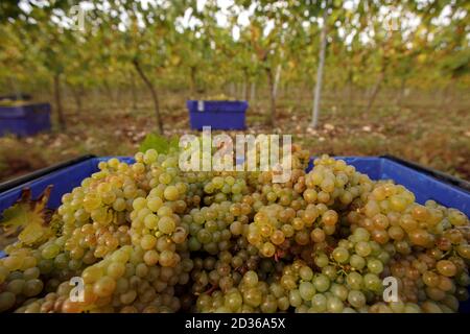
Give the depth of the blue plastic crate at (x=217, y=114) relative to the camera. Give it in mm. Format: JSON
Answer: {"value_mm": 2962}
